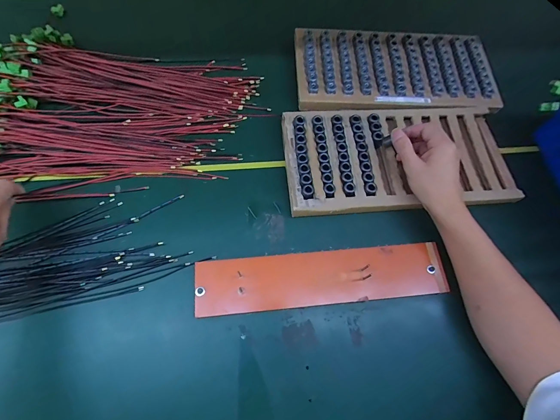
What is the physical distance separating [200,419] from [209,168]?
335 millimetres

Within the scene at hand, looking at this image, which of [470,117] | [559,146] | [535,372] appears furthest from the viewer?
[470,117]

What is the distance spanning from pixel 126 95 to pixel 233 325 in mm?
409

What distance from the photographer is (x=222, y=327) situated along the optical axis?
39.4 cm

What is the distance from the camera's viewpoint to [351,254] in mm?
426

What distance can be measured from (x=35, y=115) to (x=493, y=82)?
77.5 cm

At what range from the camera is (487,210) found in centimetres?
53.7

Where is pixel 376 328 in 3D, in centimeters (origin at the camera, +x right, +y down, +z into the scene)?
(13.0, 16.1, 40.9)

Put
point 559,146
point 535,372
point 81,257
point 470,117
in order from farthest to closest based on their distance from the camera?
point 470,117
point 559,146
point 81,257
point 535,372

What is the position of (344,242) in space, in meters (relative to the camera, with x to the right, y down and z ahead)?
(0.096, 0.049, 0.451)

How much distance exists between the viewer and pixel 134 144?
47.2 centimetres

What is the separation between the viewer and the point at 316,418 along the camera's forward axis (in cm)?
36.6

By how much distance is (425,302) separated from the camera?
0.416 metres

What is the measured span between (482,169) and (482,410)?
34.7 cm

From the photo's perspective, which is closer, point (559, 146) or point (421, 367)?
point (421, 367)

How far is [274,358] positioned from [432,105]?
0.483 meters

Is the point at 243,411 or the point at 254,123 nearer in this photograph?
the point at 243,411

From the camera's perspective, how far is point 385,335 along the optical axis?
1.343 ft

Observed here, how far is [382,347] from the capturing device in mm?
405

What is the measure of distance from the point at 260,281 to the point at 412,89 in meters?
0.429

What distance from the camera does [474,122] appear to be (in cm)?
53.0

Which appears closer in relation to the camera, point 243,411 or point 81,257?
point 243,411

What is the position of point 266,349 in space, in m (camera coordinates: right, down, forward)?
(-0.017, 0.178, 0.386)
